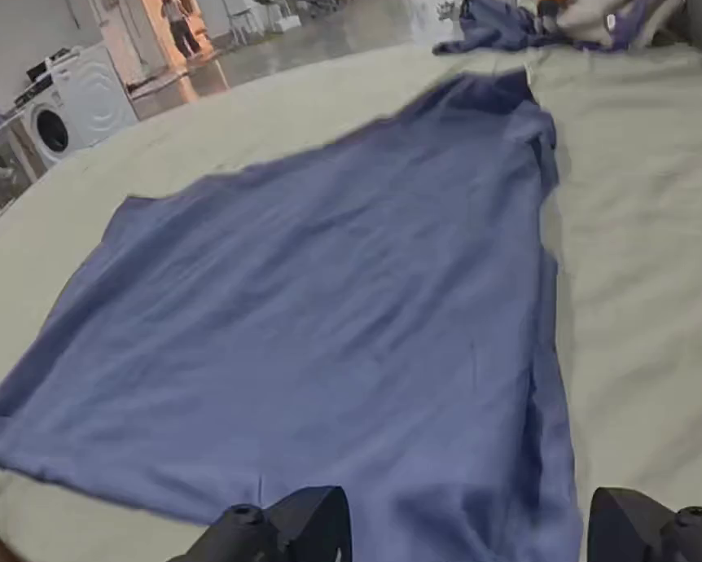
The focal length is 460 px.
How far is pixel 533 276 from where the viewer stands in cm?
27.9

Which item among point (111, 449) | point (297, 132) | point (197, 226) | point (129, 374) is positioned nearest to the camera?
point (111, 449)

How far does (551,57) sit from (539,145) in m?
0.401

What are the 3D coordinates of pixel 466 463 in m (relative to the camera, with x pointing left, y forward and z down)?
(-0.051, 0.201, 0.086)

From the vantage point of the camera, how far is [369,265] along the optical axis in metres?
0.372

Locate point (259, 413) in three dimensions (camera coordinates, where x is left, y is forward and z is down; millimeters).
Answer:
(62, 295, 85)

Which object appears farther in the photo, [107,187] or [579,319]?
[107,187]

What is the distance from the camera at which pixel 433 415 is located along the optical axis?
23.8 centimetres

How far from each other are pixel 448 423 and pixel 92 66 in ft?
11.918

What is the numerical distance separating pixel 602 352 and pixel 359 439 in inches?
5.89

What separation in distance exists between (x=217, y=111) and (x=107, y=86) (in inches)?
104.86

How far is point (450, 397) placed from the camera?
24.1 cm

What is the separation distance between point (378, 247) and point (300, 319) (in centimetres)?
9.0

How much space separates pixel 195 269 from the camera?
1.526 ft

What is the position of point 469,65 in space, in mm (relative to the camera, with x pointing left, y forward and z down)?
(-193, 748, -385)

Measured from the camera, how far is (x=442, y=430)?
227 millimetres

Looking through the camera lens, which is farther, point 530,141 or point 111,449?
point 530,141

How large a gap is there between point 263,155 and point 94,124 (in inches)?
117.93

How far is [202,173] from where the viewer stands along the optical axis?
71.3cm

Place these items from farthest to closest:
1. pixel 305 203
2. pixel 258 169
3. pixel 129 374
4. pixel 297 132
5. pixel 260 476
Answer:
pixel 297 132
pixel 258 169
pixel 305 203
pixel 129 374
pixel 260 476

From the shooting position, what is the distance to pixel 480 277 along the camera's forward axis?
1.000 feet

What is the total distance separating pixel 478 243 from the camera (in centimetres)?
33.2
